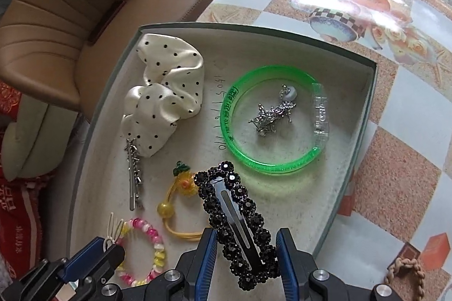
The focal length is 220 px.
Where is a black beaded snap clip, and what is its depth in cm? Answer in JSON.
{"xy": [242, 233], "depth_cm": 12.4}
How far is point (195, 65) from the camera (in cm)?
13.7
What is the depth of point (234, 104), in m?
0.15
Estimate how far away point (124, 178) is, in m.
0.18
